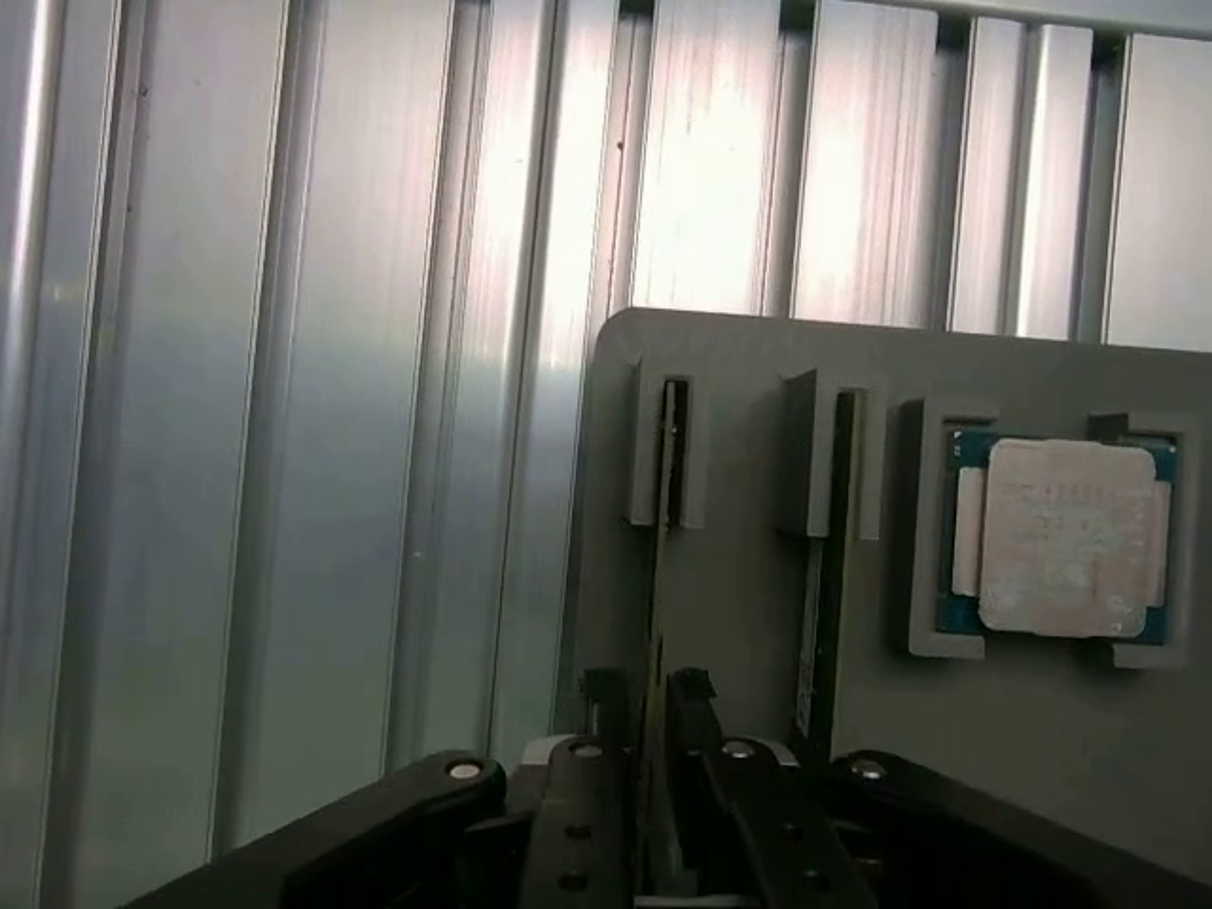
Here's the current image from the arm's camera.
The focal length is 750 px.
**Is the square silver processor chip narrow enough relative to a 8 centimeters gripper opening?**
yep

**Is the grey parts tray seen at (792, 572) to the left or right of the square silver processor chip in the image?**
left

